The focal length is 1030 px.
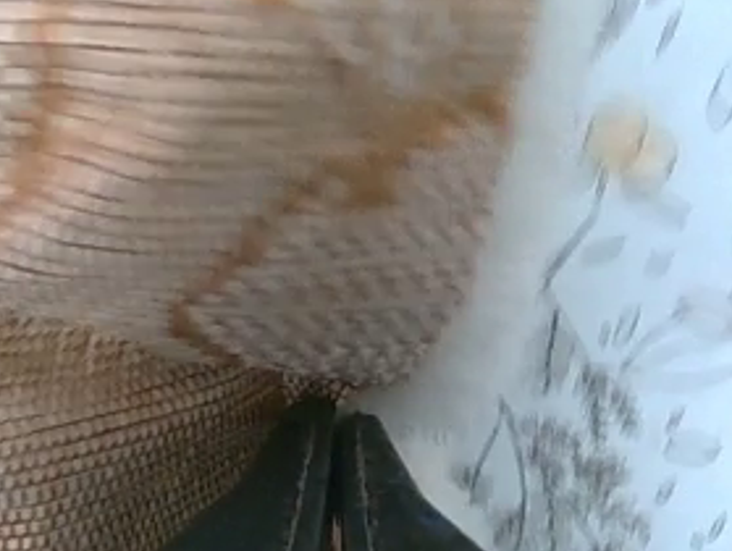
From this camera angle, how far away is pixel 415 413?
222 millimetres

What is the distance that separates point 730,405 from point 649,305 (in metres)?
0.026

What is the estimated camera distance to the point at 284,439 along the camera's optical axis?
0.417 feet

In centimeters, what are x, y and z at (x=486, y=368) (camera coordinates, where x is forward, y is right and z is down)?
(21.6, 2.5, 2.0)

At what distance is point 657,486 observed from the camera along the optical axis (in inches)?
8.34

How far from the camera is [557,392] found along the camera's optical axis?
21.3 centimetres

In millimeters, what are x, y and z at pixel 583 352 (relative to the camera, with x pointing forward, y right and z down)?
(209, 44, 16)

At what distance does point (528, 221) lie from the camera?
20.5cm

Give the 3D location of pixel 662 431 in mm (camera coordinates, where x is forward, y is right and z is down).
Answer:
(208, 60, 32)

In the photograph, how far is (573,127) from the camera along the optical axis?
0.650 feet

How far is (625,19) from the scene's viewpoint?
0.190 metres

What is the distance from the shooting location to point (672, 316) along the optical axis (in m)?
0.202

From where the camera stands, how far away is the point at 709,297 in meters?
0.199
